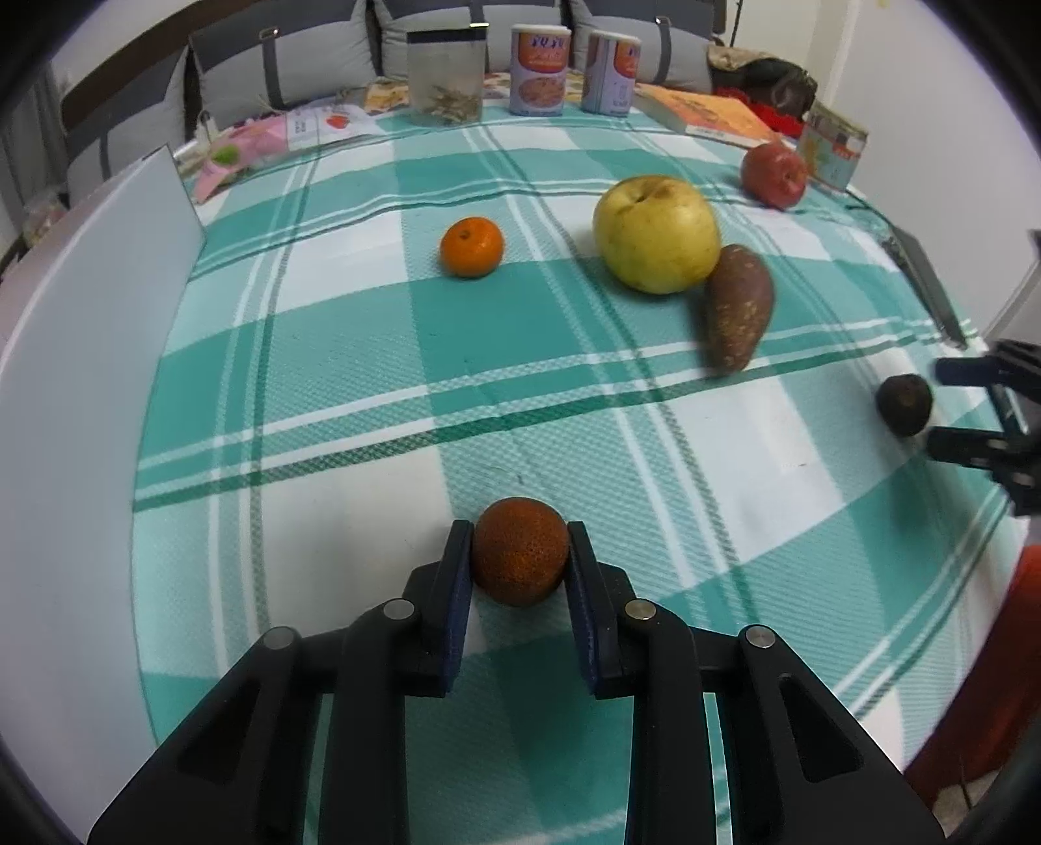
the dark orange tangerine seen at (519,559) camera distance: 10.0 cm.
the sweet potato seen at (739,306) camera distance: 15.6 cm.
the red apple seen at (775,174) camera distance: 24.3 cm.
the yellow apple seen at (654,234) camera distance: 15.6 cm.
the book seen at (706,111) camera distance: 37.9 cm.
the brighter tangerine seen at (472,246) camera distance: 18.0 cm.
